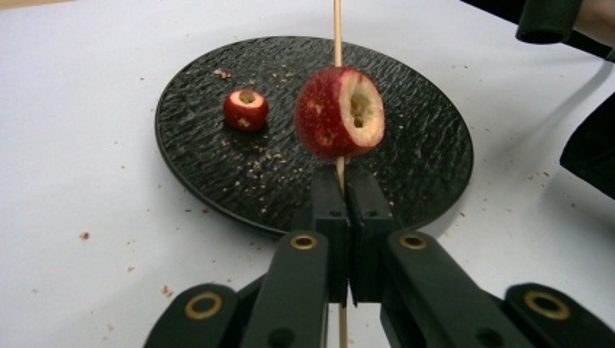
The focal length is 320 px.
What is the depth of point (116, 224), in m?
0.165
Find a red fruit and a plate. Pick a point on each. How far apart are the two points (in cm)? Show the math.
Red fruit: at (338, 108), depth ≈ 7.7 cm
Plate: at (244, 170), depth ≈ 18.2 cm
Gap in the image plane ≈ 4.6 cm
Depth gap = 18.2 - 7.7 = 10.5 cm
Distance = √(gap in the image plane² + depth gap²) = √(4.6² + 10.5²) = 11.5 cm
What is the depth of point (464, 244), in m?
0.182
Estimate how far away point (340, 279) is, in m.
0.078
